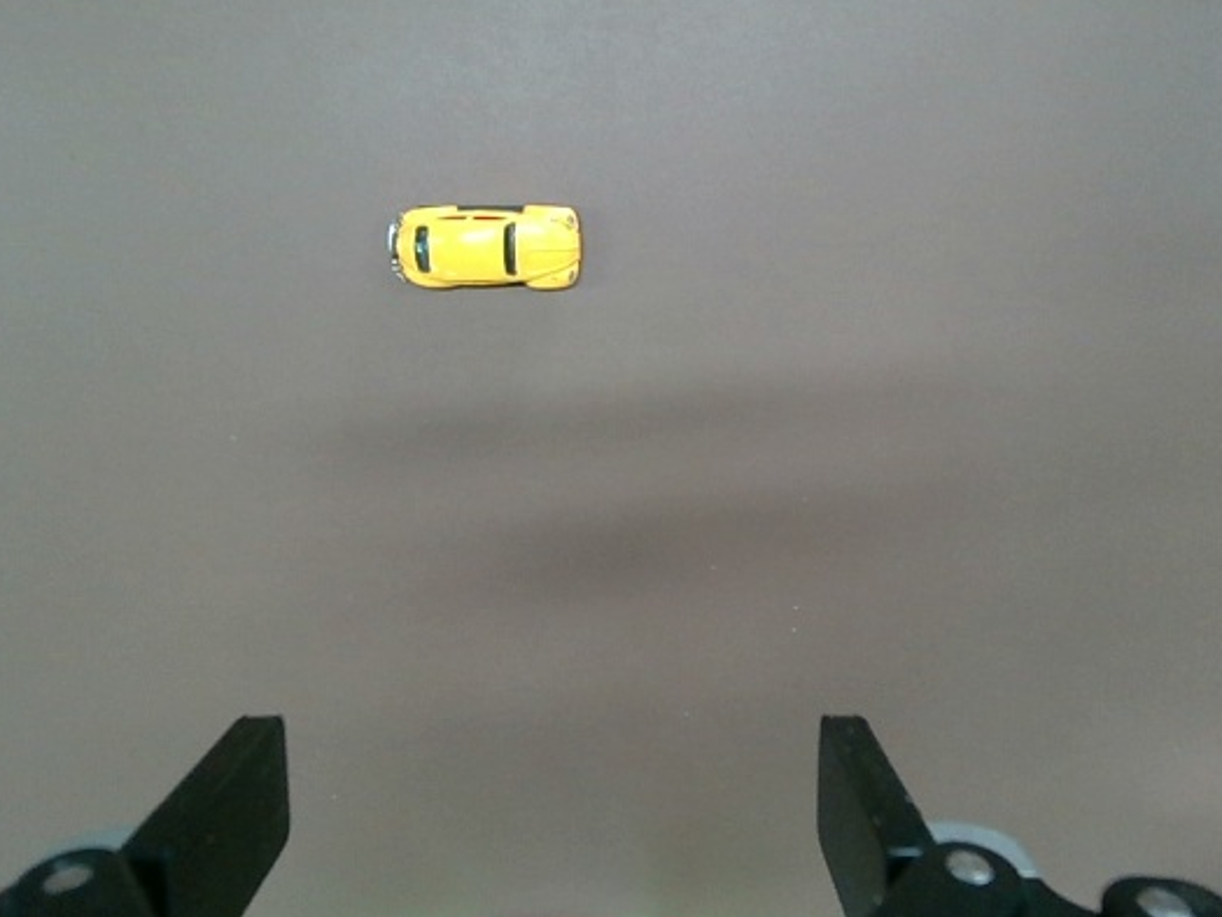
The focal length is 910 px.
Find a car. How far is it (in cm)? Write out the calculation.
Pixel: (483, 246)
Endpoints: (388, 248), (581, 248)
Span in pixels = 581 - 388 = 193 px
Actual span ≈ 11.2 cm
Distance from the camera = focal length * actual span / span in pixels = 910 * 11.2 / 193 = 52.8 cm
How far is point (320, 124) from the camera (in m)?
0.519
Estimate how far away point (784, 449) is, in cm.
56.2
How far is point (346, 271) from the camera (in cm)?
53.9
